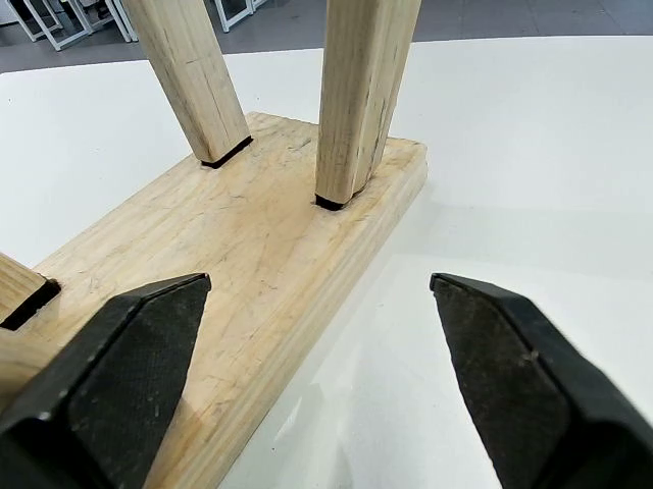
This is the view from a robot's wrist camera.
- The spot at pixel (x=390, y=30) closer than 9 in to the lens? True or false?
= True.
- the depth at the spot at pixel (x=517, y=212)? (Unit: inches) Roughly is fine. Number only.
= 7
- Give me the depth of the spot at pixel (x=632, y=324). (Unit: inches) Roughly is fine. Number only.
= 5
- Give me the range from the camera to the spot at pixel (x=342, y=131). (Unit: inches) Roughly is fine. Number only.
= 5
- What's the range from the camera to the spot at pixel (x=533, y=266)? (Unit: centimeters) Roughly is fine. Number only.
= 15
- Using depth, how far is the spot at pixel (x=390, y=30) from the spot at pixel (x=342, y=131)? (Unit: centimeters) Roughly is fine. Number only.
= 4
